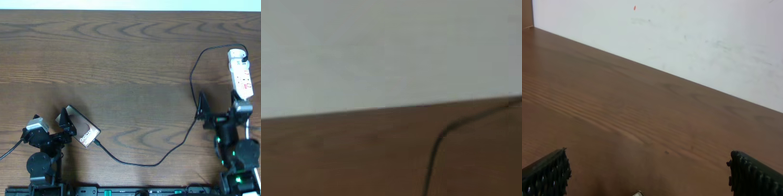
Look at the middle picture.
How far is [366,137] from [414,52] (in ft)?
0.579

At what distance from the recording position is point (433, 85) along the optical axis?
59.9 cm

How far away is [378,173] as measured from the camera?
0.449m

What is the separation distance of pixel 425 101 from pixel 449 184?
231 millimetres

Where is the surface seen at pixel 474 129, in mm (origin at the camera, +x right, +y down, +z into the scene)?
(131, 50, 500)

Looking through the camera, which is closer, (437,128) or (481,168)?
(481,168)

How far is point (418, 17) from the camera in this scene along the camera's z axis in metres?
0.542

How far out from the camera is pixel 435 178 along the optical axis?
419mm

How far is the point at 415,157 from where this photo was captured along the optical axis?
1.529 feet

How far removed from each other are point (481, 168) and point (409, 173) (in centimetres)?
9.7

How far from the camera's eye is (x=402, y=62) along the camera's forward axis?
0.583 meters

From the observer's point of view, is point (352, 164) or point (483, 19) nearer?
point (352, 164)

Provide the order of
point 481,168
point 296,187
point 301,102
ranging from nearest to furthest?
point 481,168 < point 296,187 < point 301,102

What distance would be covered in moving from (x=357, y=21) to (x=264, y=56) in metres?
0.201

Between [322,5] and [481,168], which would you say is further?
[322,5]

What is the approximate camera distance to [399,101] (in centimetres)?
62.3

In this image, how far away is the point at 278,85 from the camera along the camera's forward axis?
24.86 inches

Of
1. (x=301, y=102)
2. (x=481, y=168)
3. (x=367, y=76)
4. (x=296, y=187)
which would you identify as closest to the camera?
(x=481, y=168)

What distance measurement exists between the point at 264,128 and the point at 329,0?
28.9cm

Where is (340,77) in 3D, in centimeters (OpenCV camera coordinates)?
(-10.0, -4.0, 61.1)

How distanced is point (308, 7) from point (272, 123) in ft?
0.830

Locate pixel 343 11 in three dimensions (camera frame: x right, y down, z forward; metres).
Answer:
(-0.086, -0.154, 0.551)

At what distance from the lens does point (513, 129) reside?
48.2 cm
